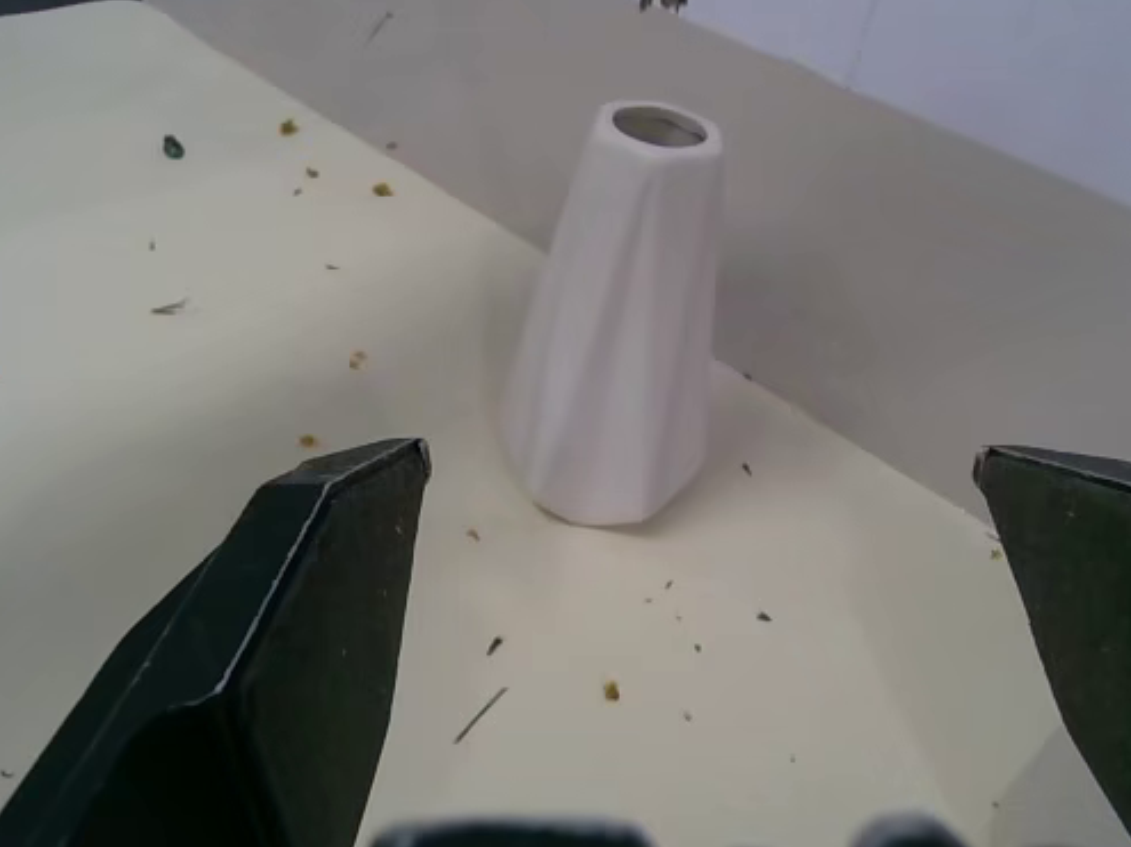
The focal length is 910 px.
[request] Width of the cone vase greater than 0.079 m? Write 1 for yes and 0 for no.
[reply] 0
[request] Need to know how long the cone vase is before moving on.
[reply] 0.150 m
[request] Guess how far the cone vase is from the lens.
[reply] 0.292 m
